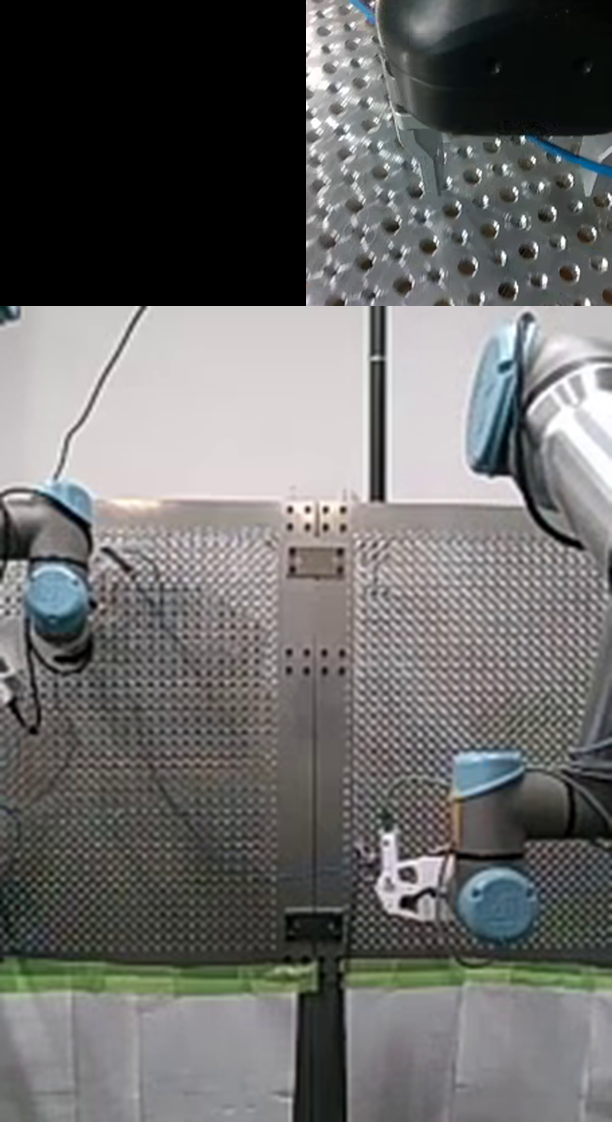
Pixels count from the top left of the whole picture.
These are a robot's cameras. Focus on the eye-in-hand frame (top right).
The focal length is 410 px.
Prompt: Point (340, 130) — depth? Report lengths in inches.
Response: It's 8.4 in away.

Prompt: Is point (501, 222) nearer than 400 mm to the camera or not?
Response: yes

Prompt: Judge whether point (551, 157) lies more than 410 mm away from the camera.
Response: no

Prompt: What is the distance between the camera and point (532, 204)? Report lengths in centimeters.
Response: Its depth is about 19.2 cm.

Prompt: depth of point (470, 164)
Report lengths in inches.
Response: Close to 8.0 in.

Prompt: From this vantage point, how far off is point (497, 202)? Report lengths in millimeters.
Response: Around 193 mm.

